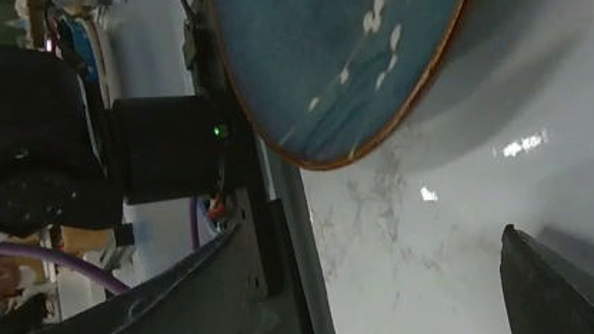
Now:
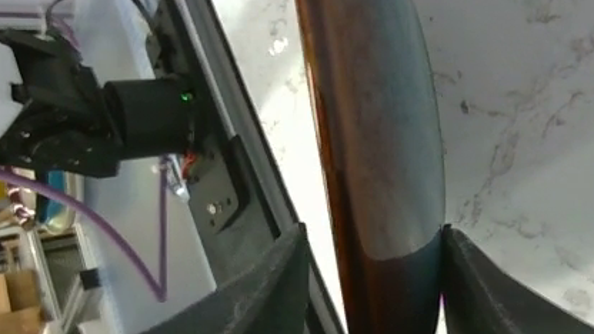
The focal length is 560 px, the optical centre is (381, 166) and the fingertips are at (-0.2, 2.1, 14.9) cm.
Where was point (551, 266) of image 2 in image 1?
out of view
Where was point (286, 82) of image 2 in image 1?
[349, 184]
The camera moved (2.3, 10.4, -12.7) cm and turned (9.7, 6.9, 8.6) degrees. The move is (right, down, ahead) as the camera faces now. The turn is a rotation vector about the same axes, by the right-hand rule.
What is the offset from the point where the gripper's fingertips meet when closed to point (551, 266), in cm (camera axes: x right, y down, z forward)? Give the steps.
In image 1: out of view, so can't triangulate
Depth by eye ≈ 22.6 cm
Right of the camera = (x − centre x) × depth / focal length = (551 − 381) × 22.6 / 560 = 6.9 cm
Down from the camera = (y − centre y) × depth / focal length = (266 − 166) × 22.6 / 560 = 4.0 cm
Offset = (right, down, depth) − fingertips = (6.9, 4.0, 22.6) − (-0.2, 2.1, 14.9) = (7.1, 1.9, 7.7) cm
Would the fingertips close on that exact spot? no
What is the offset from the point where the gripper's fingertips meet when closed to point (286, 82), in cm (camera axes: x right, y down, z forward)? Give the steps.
In image 1: (349, 184)
Lens distortion: small
With the camera's turn undone = (349, 184) rotated by (-9.7, -6.9, -8.6) degrees = (290, 291)
Parallax in y = 291 − 82 = 209 px
Pixels from centre = 291 − 166 = 125 px
Depth = (focal length × move down − pixels from centre × move ahead) / parallax = (560 × 10.4 − 125 × (-12.7)) / 209 = (5824 − (-1587.5)) / 209 = 7411.5 / 209 = 35.5 cm
Right of the camera = (x − centre x) × depth / focal length = (286 − 381) × 35.5 / 560 = -6.0 cm
Down from the camera = (y − centre y) × depth / focal length = (82 − 166) × 35.5 / 560 = -5.3 cm
Offset = (right, down, depth) − fingertips = (-6.0, -5.3, 35.5) − (-0.2, 2.1, 14.9) = (-5.8, -7.4, 20.6) cm
Would the fingertips close on that exact spot? no
